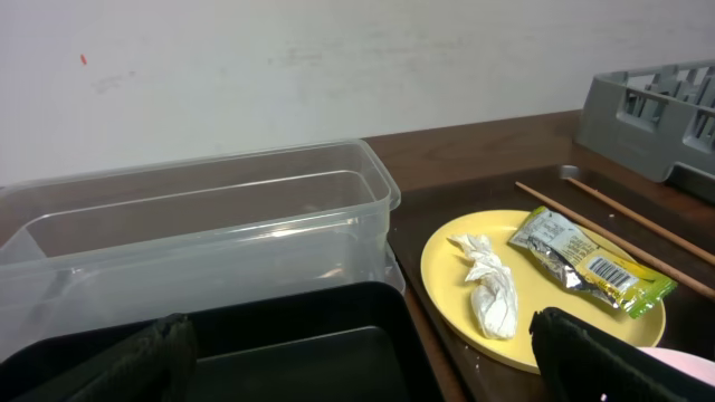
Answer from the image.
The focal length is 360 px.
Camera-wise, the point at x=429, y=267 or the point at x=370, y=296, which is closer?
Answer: point at x=370, y=296
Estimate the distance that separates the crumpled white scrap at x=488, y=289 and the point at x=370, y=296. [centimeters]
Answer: 9
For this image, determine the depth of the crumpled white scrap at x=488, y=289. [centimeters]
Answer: 28
